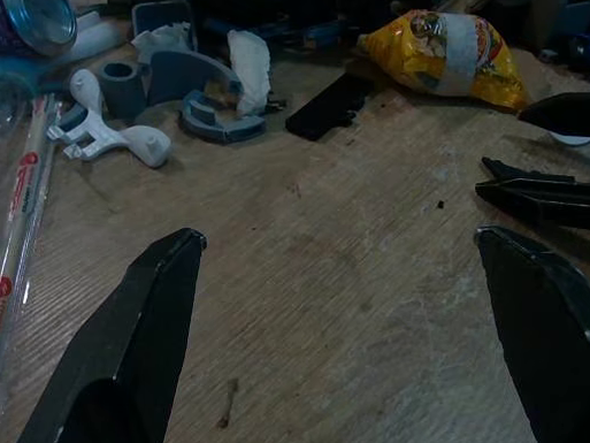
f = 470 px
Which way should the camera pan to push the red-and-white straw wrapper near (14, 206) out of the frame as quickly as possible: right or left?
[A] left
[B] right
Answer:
[B] right
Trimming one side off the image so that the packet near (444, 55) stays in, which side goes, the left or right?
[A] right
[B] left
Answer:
[B] left
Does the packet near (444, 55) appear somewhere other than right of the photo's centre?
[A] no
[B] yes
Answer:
[A] no
